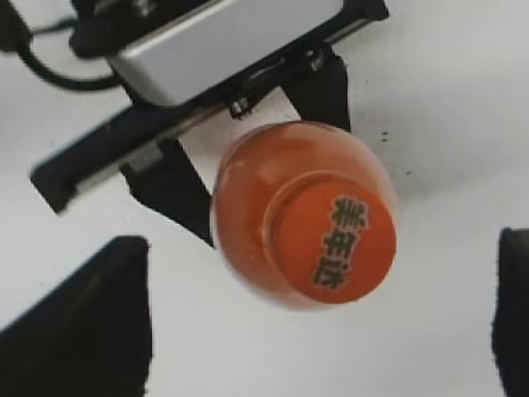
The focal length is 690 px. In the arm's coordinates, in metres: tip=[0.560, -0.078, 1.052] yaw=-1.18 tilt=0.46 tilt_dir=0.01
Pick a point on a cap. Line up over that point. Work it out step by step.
Cap: pixel (334, 234)
Where the gripper would land: (293, 250)
Error right in the picture ≈ 0.009 m
Error up in the picture ≈ 0.004 m
Picture right, in the arm's axes = (cos(yaw), sin(yaw)) = (cos(-1.18), sin(-1.18)) = (0.381, -0.925)
Picture up, in the arm's axes = (-sin(yaw), cos(yaw)) = (0.925, 0.381)
Move = error right · picture right + error up · picture up = 0.009 · (0.381, -0.925) + 0.004 · (0.925, 0.381) = (0.007, -0.007) m
Goal = tip + move = (0.560, -0.078) + (0.007, -0.007) = (0.567, -0.085) m
Distance to move = √(0.007² + (-0.007)²) = 0.010 m
Lined up before moving (within 0.02 m)? 0.010 < 0.02, so yes
